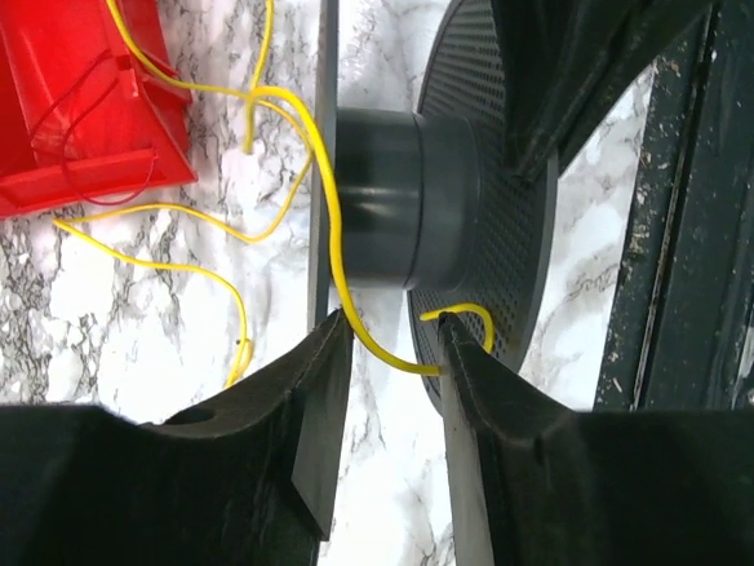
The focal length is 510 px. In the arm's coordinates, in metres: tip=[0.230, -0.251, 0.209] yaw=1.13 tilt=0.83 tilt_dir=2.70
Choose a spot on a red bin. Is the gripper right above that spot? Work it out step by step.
Red bin: at (78, 140)
Where the gripper would land: (406, 276)
Gap right in the image ≈ -0.212 m
Gap up in the image ≈ 0.090 m
Image right, in the arm's axes = (cos(yaw), sin(yaw)) = (cos(1.13), sin(1.13)) = (0.427, 0.904)
Image up, in the arm's axes = (-sin(yaw), cos(yaw)) = (-0.904, 0.427)
Move = gap right * image right + gap up * image up = -0.212 * (0.427, 0.904) + 0.090 * (-0.904, 0.427) = (-0.172, -0.153) m
Target = tip + move = (0.230, -0.251) + (-0.172, -0.153) = (0.058, -0.404) m
Length of the move = sqrt((-0.172)^2 + (-0.153)^2) = 0.230 m
Lined up (within 0.02 m)? 0.230 >= 0.02, so no
